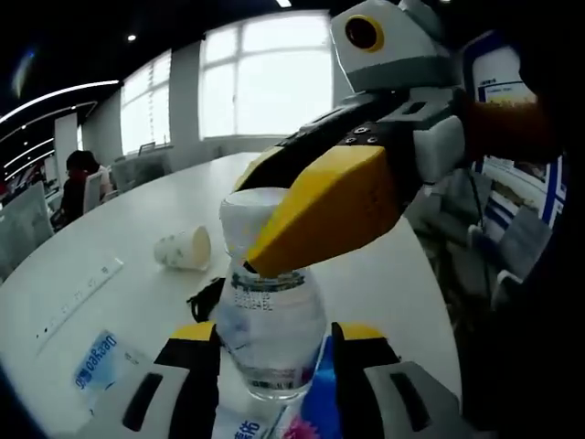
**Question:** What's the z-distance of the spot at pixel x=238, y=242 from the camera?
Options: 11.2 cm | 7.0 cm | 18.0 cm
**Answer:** 7.0 cm

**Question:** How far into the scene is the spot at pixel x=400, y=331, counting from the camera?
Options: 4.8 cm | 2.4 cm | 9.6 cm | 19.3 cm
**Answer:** 19.3 cm

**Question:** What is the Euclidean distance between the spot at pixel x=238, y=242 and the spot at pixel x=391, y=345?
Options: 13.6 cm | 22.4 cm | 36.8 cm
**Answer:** 22.4 cm

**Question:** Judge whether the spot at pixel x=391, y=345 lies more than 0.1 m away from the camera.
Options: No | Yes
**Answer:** Yes

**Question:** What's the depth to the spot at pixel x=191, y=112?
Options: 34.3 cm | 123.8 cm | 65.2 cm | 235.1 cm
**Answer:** 235.1 cm

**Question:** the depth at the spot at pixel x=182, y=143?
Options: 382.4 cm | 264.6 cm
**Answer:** 264.6 cm

